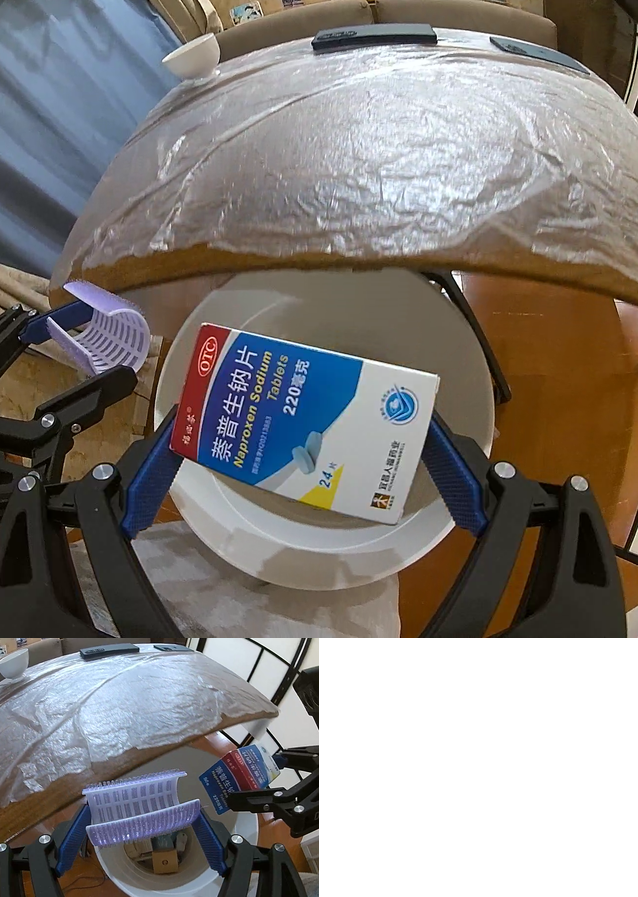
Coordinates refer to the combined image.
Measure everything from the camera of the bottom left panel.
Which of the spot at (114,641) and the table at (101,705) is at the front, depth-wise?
the table at (101,705)
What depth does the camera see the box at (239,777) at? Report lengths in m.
0.142 m
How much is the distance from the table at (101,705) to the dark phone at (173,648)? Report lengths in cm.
41.2 cm
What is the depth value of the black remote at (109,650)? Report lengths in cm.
31.6 cm
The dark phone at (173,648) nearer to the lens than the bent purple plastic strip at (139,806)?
no
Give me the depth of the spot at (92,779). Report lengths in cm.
14.1 cm
